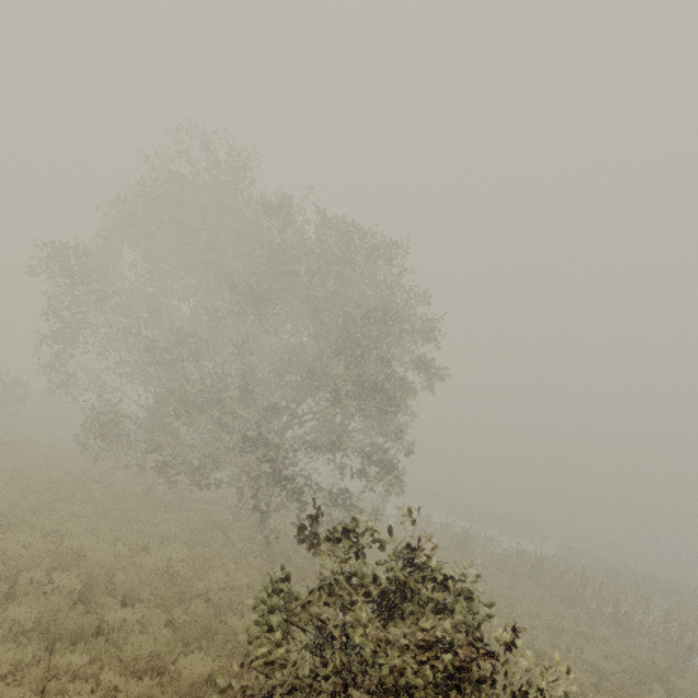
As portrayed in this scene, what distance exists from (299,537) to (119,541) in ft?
26.1

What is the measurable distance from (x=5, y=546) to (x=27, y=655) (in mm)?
4131

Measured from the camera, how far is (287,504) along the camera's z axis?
15022 millimetres

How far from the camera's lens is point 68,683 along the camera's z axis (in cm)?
668

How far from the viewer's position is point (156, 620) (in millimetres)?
8613

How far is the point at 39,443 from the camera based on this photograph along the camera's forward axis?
75.4ft

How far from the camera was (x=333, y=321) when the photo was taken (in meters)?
16.8

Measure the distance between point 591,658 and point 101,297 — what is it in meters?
22.3

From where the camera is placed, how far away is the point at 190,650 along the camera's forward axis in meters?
7.98

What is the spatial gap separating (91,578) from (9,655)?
11.9 ft

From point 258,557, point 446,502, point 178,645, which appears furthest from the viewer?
point 446,502

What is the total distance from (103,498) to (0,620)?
9758mm

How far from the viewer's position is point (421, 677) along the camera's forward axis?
493 centimetres

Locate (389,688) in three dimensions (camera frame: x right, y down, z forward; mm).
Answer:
(500, 4124, 5444)

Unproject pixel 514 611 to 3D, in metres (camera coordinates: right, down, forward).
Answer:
(6.06, 9.59, 16.51)

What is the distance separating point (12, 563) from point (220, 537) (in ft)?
24.0

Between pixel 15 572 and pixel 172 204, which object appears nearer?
pixel 15 572

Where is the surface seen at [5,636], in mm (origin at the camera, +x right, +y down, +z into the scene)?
(-5258, 4438, 7109)

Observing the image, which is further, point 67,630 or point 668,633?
point 668,633

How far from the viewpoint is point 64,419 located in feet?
103

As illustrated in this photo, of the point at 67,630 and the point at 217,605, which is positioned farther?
the point at 217,605

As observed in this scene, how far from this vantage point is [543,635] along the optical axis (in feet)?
45.5

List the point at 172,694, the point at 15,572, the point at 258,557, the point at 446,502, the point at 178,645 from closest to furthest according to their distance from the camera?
the point at 172,694, the point at 178,645, the point at 15,572, the point at 258,557, the point at 446,502
